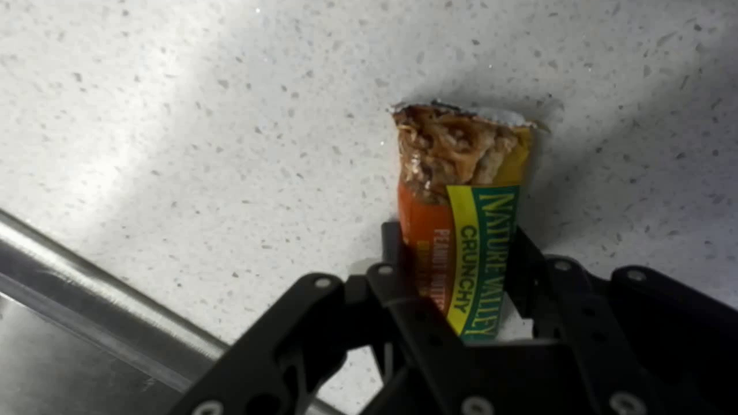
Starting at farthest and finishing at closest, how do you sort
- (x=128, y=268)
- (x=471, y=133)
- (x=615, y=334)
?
(x=128, y=268) > (x=471, y=133) > (x=615, y=334)

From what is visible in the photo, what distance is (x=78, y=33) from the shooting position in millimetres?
145

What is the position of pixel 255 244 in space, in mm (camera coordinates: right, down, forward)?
(-50, 18, 179)

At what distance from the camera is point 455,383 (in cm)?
7.4

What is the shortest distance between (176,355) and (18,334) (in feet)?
0.278

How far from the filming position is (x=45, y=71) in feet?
0.497

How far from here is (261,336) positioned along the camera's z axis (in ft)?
0.318

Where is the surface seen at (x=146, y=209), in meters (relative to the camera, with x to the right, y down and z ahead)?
(-0.094, 0.003, 0.174)

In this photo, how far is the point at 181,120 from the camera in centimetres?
15.7

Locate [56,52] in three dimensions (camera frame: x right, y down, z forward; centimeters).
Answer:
(-11.1, -5.3, 14.8)

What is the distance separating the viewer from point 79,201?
17.4 centimetres

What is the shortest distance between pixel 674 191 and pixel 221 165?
0.571 feet

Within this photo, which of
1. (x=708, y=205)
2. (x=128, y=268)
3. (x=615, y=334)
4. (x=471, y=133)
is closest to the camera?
(x=615, y=334)

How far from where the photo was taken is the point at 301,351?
0.104 meters

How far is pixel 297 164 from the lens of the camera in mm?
163

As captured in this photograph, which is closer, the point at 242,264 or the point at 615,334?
the point at 615,334

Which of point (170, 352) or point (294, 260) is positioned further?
point (170, 352)

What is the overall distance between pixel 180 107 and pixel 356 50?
6.8cm

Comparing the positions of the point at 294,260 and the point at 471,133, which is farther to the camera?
the point at 294,260

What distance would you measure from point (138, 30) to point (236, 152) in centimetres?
5.1

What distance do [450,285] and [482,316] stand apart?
1.9 centimetres

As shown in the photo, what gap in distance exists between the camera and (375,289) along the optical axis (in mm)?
116

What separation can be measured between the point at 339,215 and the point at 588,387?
114 mm
